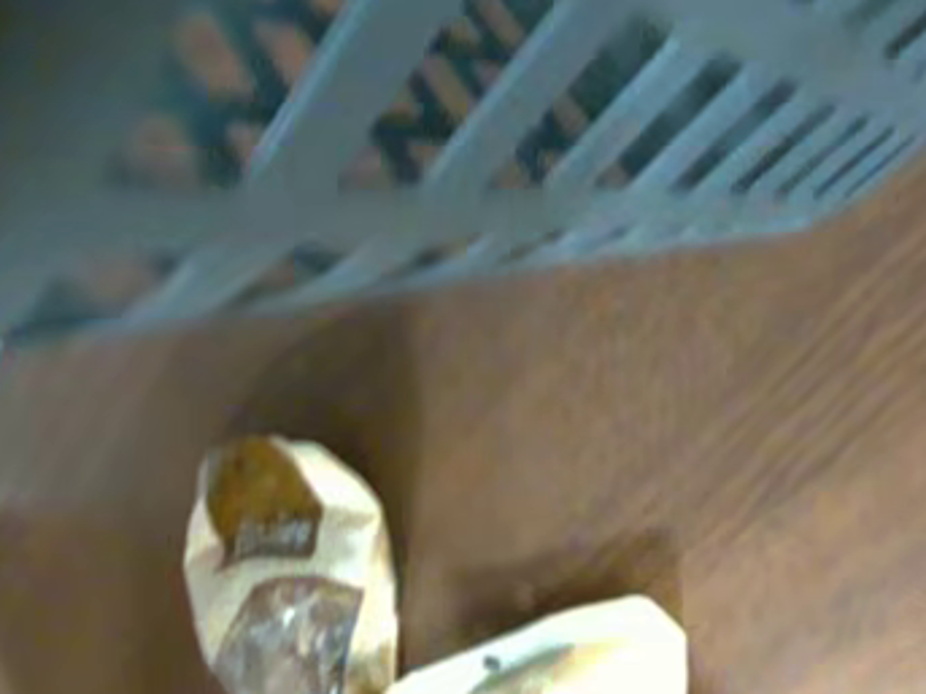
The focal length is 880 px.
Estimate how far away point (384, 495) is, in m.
0.41
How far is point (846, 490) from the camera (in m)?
0.28
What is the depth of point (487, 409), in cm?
36.3
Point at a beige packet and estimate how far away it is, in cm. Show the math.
Position in the image: (287, 563)
Edge pixels: (200, 648), (394, 650)
Span in pixels = sqrt((394 - 200)**2 + (650 - 648)**2) = 194 px
True span ~ 8.7 cm
Distance from the camera = focal length * true span / span in pixels = 880 * 8.7 / 194 = 39.5 cm
